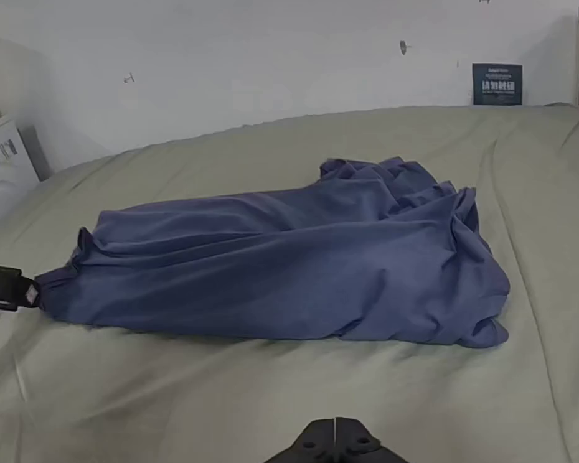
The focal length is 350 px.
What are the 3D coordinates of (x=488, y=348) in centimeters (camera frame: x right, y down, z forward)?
(16.9, 9.8, 25.7)

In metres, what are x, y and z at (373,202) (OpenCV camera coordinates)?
(0.108, -0.039, 0.450)

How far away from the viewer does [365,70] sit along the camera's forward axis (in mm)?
1043

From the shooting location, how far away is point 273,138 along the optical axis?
0.901 m

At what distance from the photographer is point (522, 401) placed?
0.208m

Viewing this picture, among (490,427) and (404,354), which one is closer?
(490,427)

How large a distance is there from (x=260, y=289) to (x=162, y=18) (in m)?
1.158

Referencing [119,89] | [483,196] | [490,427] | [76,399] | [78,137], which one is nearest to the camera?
[490,427]

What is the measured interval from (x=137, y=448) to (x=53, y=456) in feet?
0.344

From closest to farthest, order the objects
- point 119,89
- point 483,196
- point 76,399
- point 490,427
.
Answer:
1. point 490,427
2. point 76,399
3. point 483,196
4. point 119,89

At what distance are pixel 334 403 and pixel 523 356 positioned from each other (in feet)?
0.548

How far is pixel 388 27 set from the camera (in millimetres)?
956

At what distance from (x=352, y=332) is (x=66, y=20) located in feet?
5.149

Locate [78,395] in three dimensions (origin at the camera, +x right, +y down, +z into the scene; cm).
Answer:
(-23.0, 16.4, 30.8)

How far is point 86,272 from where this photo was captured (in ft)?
1.418

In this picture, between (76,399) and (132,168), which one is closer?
(76,399)

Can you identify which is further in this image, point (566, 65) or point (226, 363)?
point (566, 65)

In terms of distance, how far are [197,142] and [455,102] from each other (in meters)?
0.825

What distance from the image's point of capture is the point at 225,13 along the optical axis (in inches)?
40.23

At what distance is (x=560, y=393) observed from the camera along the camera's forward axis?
0.660ft

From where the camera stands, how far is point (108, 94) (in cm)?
124.5

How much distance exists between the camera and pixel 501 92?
96.6cm

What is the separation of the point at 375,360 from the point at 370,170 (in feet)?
0.971
